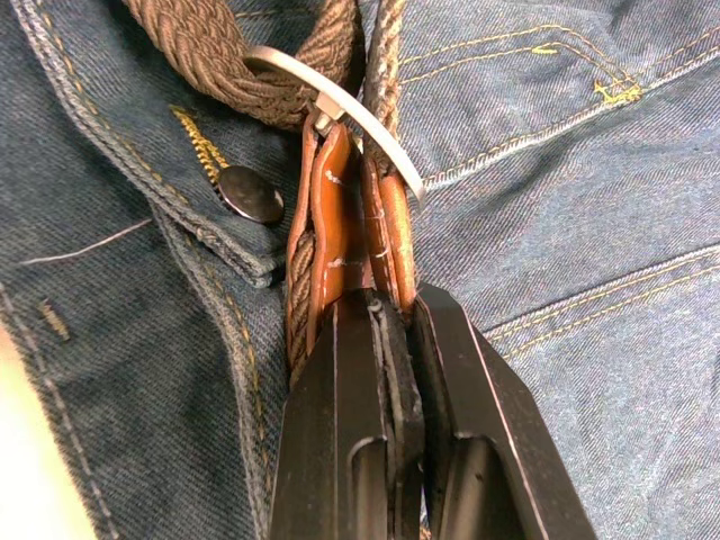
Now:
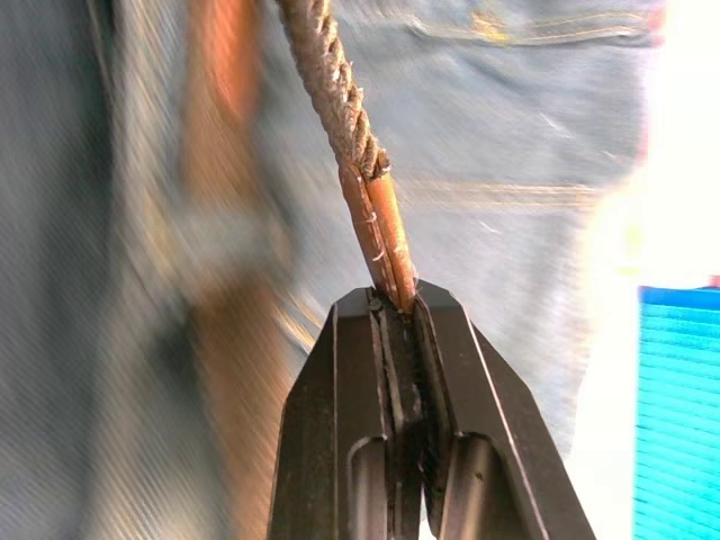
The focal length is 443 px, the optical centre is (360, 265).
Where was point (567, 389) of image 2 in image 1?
out of view
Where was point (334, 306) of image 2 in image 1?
on the gripper
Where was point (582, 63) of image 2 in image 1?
out of view
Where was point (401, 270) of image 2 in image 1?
moved
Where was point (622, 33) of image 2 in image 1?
out of view
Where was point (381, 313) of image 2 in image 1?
on the gripper
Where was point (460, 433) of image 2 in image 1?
on the gripper
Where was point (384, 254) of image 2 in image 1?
moved
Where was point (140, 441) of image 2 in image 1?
out of view
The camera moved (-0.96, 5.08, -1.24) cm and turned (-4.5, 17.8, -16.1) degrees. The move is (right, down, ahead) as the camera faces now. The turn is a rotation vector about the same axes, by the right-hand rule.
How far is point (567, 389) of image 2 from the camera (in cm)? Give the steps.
In image 1: out of view, so can't triangulate
Estimated depth ≈ 26.0 cm
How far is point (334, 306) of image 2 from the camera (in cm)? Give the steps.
In image 1: it moves with the camera, so can't triangulate
Estimated depth ≈ 7.6 cm
